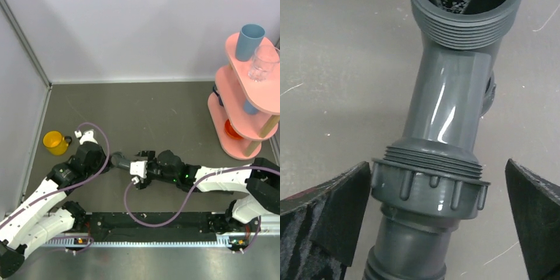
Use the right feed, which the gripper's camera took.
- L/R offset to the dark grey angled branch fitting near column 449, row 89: right 0.6 cm
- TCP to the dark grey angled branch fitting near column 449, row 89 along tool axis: 1.9 cm
